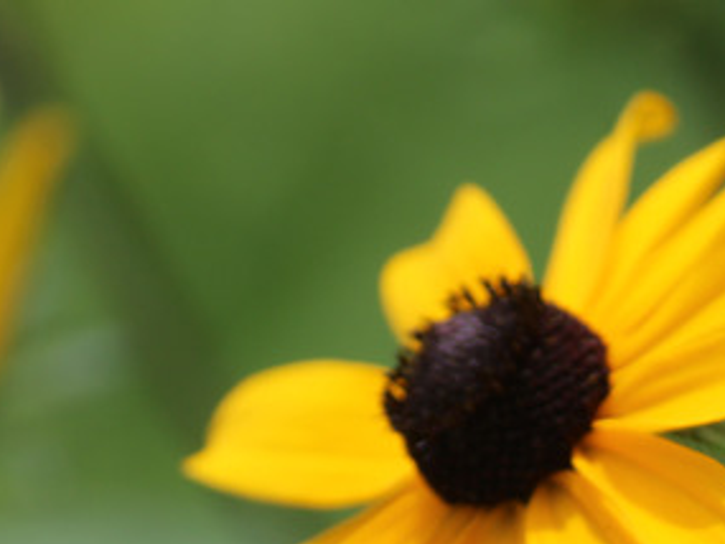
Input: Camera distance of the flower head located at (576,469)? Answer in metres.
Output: approximately 0.178 m
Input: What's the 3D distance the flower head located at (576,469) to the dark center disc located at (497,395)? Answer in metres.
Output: approximately 0.007 m
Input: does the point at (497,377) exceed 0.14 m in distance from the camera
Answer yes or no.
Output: yes
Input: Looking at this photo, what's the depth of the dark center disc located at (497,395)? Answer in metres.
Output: approximately 0.178 m
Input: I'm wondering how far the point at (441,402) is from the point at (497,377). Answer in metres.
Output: approximately 0.004 m
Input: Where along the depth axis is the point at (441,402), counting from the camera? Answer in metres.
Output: approximately 0.179 m
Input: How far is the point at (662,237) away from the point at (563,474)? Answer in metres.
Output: approximately 0.017 m
